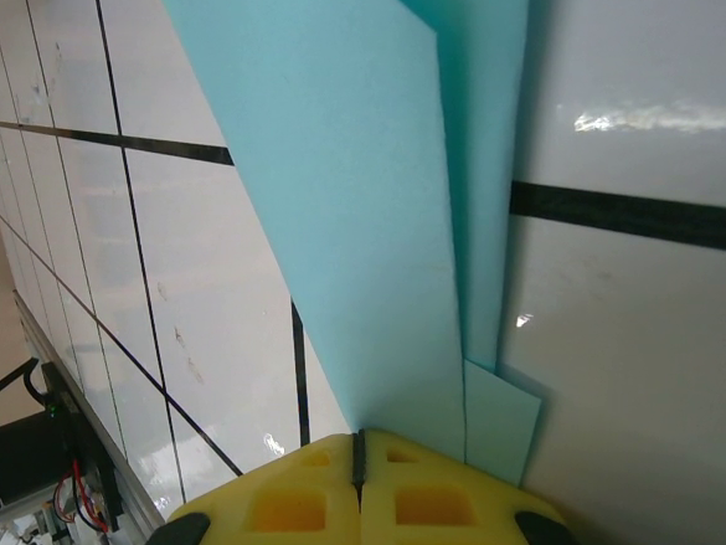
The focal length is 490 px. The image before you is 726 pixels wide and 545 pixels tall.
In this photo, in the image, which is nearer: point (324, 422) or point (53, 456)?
point (324, 422)

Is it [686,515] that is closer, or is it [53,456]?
[686,515]

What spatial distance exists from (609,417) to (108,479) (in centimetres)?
39.8

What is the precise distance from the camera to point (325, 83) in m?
0.068

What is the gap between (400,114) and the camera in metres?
0.063

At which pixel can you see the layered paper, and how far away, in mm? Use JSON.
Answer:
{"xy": [363, 188], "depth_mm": 71}

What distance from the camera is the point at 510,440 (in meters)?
0.070

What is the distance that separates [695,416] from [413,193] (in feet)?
0.133

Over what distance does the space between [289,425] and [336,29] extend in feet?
0.299

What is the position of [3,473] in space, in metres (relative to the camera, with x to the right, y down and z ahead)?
(-0.281, 0.157, 0.369)

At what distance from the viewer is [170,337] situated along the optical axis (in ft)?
0.577

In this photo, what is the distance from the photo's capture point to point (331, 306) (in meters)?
0.085

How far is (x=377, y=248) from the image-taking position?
0.242 ft

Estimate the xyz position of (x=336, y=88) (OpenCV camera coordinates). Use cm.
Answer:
(-0.4, -2.5, 6.7)

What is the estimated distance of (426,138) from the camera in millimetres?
62

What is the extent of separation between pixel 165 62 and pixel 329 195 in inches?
3.12

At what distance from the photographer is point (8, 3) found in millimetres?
245

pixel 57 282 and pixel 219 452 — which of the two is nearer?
pixel 219 452
